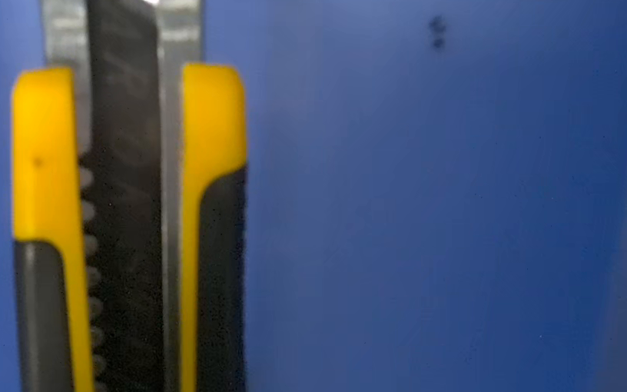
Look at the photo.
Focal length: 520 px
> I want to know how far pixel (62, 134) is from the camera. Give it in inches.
Around 2.5 in.
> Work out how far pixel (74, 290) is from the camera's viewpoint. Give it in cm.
Around 6.6 cm.
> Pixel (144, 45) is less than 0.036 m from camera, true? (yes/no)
No.
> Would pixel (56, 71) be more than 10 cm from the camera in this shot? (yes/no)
No.
